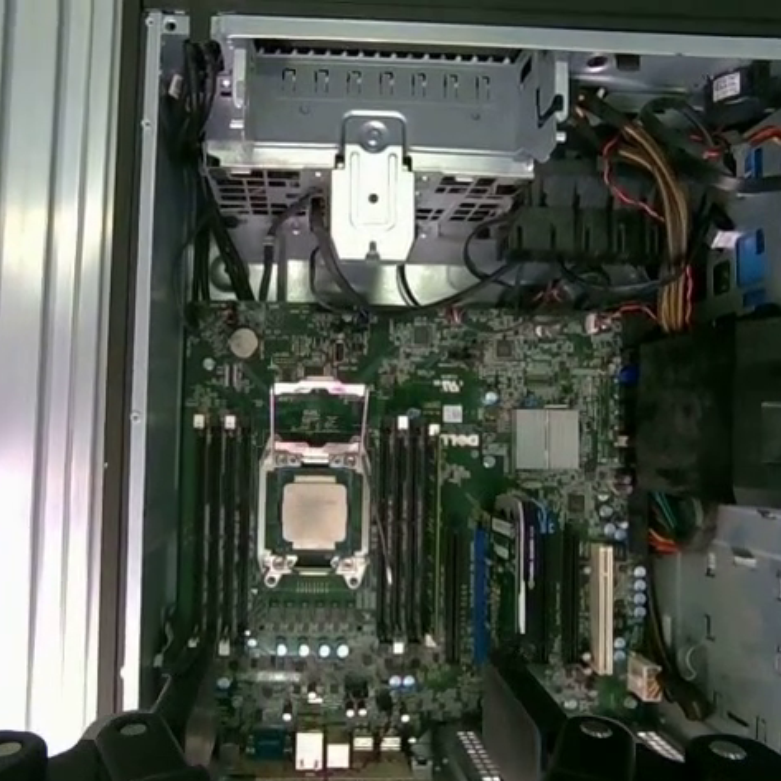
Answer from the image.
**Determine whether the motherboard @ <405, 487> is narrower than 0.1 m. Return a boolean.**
false

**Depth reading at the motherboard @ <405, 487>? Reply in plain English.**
The motherboard @ <405, 487> sits 0.45 m from the camera.

